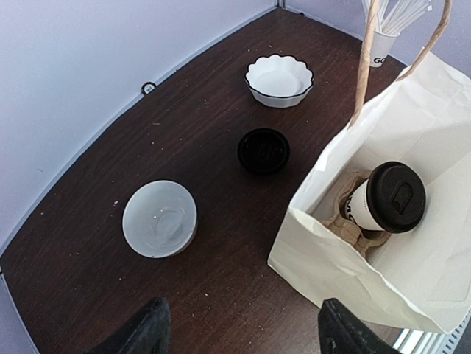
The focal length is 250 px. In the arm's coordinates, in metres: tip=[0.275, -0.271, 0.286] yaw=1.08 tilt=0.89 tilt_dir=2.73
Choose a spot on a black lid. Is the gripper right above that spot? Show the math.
Black lid: at (263, 147)
Spot straight below the gripper: (260, 304)
Offset right in the picture: about 0.010 m
Offset up in the picture: about 0.258 m
Picture right, in the arm's axes = (cos(yaw), sin(yaw)) = (cos(1.08), sin(1.08)) = (0.471, 0.882)
Picture up, in the arm's axes = (-sin(yaw), cos(yaw)) = (-0.882, 0.471)
Move = offset right * picture right + offset up * picture up = 0.010 * (0.471, 0.882) + 0.258 * (-0.882, 0.471) = (-0.223, 0.130) m
New position = tip + move = (0.275, -0.271) + (-0.223, 0.130) = (0.052, -0.141) m
Length of the move = sqrt((-0.223)^2 + 0.130^2) = 0.258 m
Lined up (within 0.02 m)? 0.258 >= 0.02, so no
